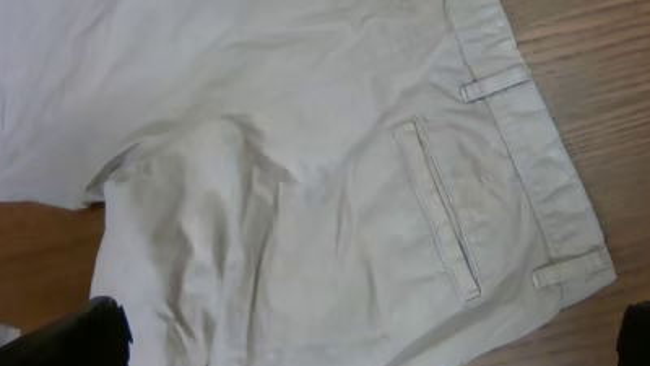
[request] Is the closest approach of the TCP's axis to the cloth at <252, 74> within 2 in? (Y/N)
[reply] N.
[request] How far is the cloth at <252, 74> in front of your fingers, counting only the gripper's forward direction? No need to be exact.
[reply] Approximately 37 cm.
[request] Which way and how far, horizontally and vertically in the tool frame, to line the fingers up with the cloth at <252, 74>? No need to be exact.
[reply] Left: 11 cm, down: 7 cm.
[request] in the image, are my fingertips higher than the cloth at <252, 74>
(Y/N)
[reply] N.
